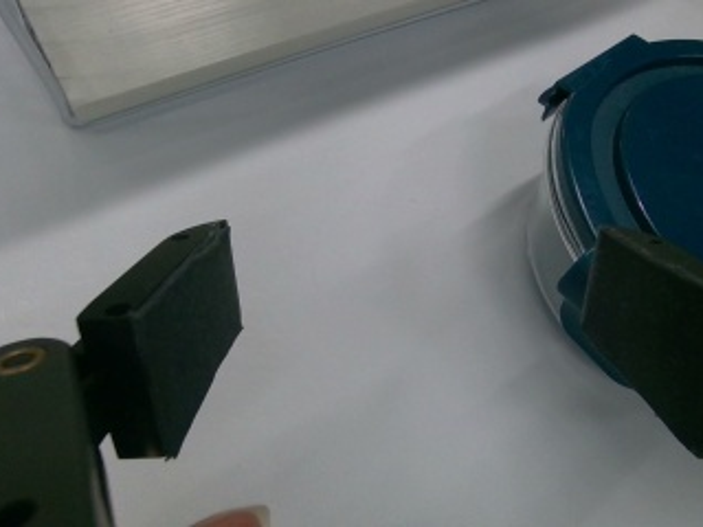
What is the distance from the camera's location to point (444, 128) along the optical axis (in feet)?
0.81

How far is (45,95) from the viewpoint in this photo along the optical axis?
0.757 ft

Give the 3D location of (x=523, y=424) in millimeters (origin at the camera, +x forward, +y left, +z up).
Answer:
(179, -66, -62)

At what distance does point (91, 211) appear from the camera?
0.672 ft

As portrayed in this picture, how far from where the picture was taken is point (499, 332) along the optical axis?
7.70 inches

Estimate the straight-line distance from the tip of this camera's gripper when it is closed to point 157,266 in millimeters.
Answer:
50

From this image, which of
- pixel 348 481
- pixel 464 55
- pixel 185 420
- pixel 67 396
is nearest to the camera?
pixel 67 396

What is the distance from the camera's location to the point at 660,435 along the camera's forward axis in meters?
0.18

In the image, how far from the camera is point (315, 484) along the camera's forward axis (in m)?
0.16

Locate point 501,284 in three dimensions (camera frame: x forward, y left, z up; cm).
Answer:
(20.6, -6.6, -0.9)

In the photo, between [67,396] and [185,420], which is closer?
[67,396]

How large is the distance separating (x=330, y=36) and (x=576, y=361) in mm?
203

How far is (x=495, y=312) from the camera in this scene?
20.0cm

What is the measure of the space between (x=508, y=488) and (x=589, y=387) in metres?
0.06

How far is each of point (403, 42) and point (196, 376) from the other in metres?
0.24

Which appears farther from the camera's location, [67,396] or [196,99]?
[196,99]

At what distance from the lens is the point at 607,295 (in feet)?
0.31

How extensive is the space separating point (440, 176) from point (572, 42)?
0.475 feet

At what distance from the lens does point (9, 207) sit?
0.20 metres

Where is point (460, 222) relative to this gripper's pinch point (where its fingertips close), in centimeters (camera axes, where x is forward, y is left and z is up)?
(11.2, -3.9, 1.4)

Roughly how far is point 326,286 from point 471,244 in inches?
2.72

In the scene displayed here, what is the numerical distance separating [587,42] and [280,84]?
194 millimetres

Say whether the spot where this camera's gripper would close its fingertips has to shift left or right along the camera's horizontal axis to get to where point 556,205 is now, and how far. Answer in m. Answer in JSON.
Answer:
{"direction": "right", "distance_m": 0.059}

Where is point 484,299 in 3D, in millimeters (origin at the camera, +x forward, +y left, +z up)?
(202, -57, -16)

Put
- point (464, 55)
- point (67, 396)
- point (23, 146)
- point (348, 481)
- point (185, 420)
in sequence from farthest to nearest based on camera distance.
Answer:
point (464, 55), point (23, 146), point (348, 481), point (185, 420), point (67, 396)

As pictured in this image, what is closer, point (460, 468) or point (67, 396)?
point (67, 396)

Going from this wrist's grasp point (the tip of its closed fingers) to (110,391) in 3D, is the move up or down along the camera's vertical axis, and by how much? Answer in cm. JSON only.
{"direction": "down", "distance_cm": 2.4}
